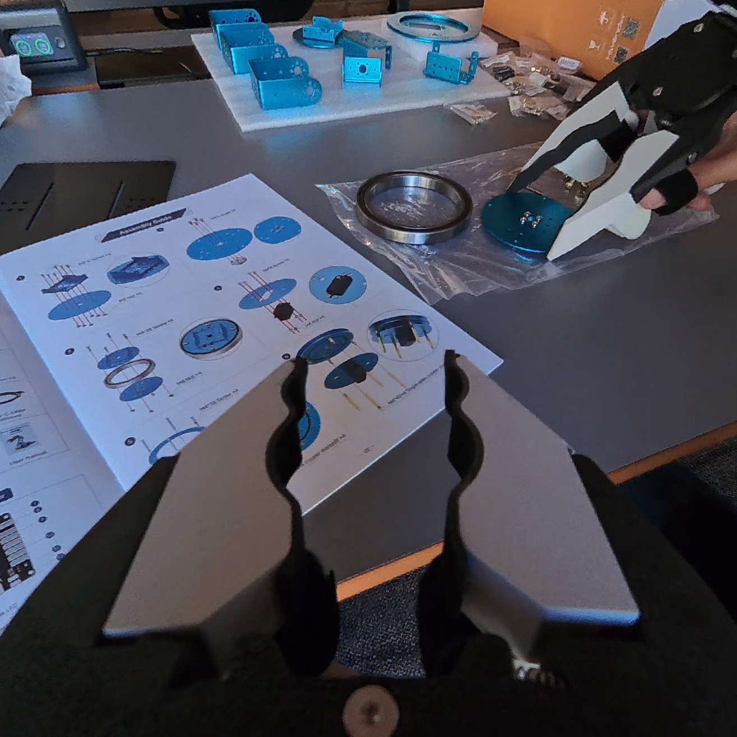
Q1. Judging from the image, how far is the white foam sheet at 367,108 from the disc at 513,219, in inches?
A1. 9.1 in.

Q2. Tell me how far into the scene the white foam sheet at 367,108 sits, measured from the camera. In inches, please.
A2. 19.7 in.

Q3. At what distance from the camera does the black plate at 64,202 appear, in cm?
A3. 37.8 cm.

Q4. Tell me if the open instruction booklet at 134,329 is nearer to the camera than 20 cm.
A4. No.

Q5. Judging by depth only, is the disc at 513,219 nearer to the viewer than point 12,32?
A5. Yes.

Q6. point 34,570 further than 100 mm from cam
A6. Yes.

